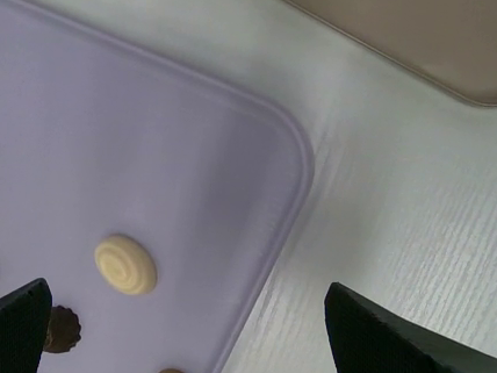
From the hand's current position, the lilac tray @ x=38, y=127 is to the left.
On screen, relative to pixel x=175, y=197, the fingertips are lower.
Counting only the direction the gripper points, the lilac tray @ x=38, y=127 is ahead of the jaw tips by 13.5 cm.
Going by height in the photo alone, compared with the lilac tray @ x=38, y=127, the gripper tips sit lower.
